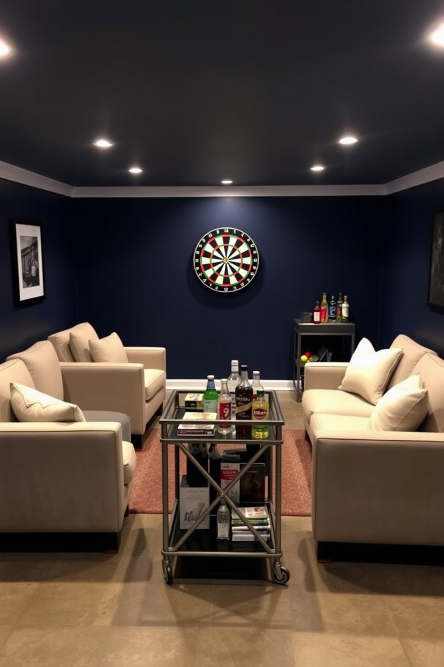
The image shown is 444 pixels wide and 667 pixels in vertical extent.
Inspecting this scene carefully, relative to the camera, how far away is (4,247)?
4074 mm

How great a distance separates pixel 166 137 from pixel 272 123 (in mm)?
685

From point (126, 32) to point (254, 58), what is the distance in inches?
18.1

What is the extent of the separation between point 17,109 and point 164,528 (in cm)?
210

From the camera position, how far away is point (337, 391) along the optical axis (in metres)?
4.09

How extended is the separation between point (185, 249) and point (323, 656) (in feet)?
14.6

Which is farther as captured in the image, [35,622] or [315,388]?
[315,388]

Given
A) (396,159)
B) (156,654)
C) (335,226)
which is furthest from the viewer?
(335,226)

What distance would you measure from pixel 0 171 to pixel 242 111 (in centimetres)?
230

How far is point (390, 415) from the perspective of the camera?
2.79 metres

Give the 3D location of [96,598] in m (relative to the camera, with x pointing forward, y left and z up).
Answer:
(2.38, 0.57, -1.20)

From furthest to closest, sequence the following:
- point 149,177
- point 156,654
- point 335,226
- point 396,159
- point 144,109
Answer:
point 335,226
point 149,177
point 396,159
point 144,109
point 156,654

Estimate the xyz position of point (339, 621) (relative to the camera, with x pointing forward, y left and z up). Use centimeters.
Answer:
(224, -50, -123)

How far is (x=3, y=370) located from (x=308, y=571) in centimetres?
202

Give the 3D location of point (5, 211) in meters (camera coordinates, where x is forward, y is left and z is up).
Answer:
(4.09, 1.69, 0.95)

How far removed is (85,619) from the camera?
2.25 m

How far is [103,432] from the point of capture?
8.59 feet

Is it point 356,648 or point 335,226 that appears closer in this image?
point 356,648

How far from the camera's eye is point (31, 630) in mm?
2180

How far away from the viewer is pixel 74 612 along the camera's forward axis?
229 centimetres

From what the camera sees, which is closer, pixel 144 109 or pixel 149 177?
pixel 144 109

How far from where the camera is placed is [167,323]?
5.97m

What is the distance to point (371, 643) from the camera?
211cm
